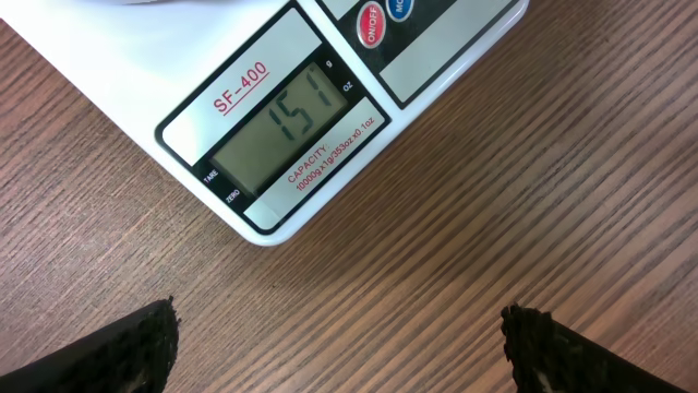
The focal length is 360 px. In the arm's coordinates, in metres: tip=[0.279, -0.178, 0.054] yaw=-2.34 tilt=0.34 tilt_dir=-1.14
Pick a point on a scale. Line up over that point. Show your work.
Scale: at (263, 91)
Spot straight below the gripper: (329, 250)
Error right in the image ≈ -0.025 m
Error up in the image ≈ 0.066 m
Image right, in the arm's axes = (cos(yaw), sin(yaw)) = (cos(-2.34), sin(-2.34)) = (-0.696, -0.718)
Image up, in the arm's axes = (-sin(yaw), cos(yaw)) = (0.718, -0.696)
Move = error right × image right + error up × image up = -0.025 × (-0.696, -0.718) + 0.066 × (0.718, -0.696) = (0.065, -0.028) m
New position = tip + move = (0.279, -0.178) + (0.065, -0.028) = (0.344, -0.206) m
Distance to move = √(0.065² + (-0.028)²) = 0.071 m
Lined up already (within 0.02 m)? 0.071 ≥ 0.02, so no
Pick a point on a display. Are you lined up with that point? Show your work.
Display: at (289, 120)
Spot straight below the gripper: (329, 250)
Error right in the image ≈ -0.016 m
Error up in the image ≈ 0.057 m
Image right, in the arm's axes = (cos(yaw), sin(yaw)) = (cos(-2.34), sin(-2.34)) = (-0.696, -0.718)
Image up, in the arm's axes = (-sin(yaw), cos(yaw)) = (0.718, -0.696)
Move = error right × image right + error up × image up = -0.016 × (-0.696, -0.718) + 0.057 × (0.718, -0.696) = (0.052, -0.028) m
New position = tip + move = (0.279, -0.178) + (0.052, -0.028) = (0.331, -0.206) m
Distance to move = √(0.052² + (-0.028)²) = 0.059 m
Lined up (within 0.02 m)? 0.059 ≥ 0.02, so no
